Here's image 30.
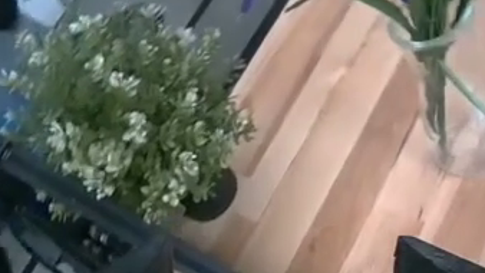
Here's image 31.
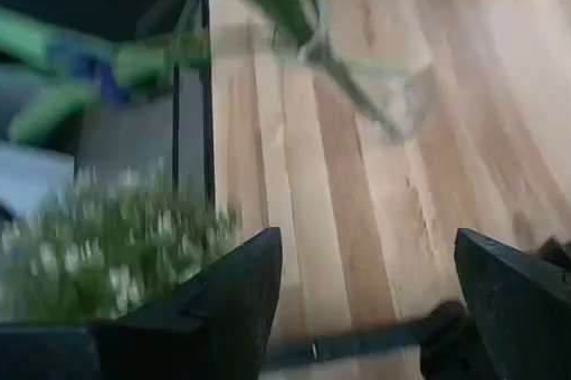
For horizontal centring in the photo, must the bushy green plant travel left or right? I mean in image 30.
Right
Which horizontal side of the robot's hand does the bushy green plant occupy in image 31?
Left
